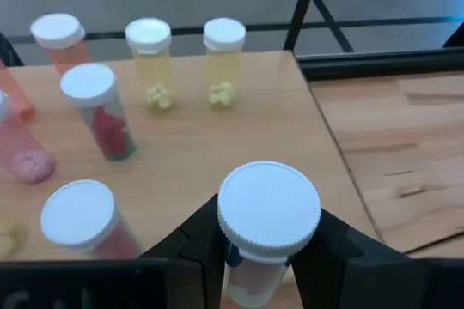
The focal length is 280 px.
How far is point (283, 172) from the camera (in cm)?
8.3
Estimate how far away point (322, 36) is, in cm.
187.0
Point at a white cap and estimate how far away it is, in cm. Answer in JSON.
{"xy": [268, 197], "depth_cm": 7.7}
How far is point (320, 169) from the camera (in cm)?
19.6
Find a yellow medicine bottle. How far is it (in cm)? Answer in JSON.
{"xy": [148, 30], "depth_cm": 16.7}
